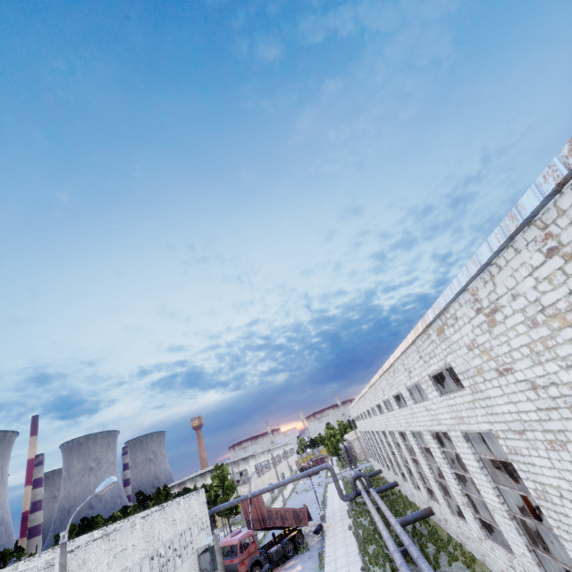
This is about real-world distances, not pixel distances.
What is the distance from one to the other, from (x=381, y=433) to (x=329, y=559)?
12884mm

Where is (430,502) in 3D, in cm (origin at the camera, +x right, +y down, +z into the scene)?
(1129, 1696, 2238)

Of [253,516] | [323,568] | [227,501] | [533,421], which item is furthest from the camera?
[227,501]

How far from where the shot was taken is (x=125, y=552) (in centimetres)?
2206

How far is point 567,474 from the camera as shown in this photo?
7.38 metres

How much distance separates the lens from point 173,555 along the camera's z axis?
1073 inches

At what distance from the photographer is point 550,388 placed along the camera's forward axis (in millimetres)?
6906

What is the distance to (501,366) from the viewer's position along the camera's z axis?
8.36m

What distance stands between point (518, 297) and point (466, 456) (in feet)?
32.7

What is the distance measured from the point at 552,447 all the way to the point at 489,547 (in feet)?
37.2

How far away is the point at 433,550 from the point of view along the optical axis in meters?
19.0

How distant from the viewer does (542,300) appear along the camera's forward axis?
247 inches

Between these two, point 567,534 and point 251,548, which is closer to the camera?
point 567,534

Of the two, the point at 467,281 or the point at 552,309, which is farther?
the point at 467,281

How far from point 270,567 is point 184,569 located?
8594 mm

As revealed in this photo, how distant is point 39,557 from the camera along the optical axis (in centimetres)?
3281

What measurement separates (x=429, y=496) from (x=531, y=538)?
12.9 metres

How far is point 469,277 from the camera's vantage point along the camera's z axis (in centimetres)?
785

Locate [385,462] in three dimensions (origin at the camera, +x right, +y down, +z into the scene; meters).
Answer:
(13.46, 23.84, 38.62)

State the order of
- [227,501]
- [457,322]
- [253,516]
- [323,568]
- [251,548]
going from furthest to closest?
[227,501], [253,516], [251,548], [323,568], [457,322]

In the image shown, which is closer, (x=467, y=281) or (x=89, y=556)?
(x=467, y=281)

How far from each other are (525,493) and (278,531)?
39.0m

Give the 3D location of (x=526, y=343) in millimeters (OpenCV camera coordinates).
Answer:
(6004, 1437, 7129)
